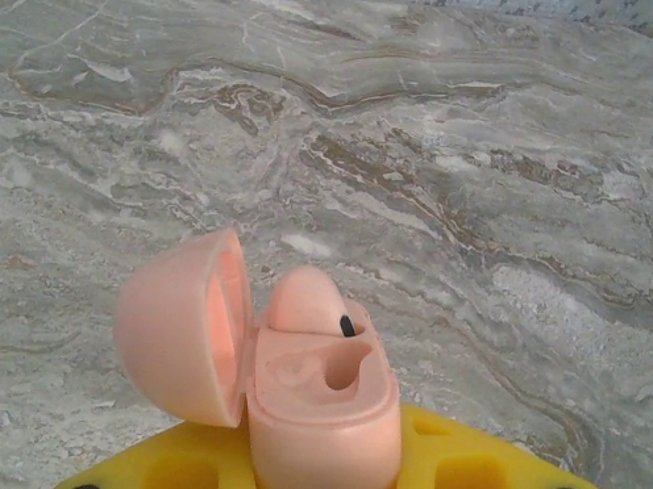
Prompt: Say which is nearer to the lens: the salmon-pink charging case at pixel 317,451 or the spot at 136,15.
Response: salmon-pink charging case at pixel 317,451

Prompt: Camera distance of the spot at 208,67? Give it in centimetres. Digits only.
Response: 38

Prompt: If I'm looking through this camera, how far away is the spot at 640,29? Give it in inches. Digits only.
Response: 26

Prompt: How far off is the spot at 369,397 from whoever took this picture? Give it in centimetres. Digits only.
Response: 6

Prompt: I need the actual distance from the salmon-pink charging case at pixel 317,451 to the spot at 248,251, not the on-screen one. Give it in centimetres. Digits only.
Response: 26

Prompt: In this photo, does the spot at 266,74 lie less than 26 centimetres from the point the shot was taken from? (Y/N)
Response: N

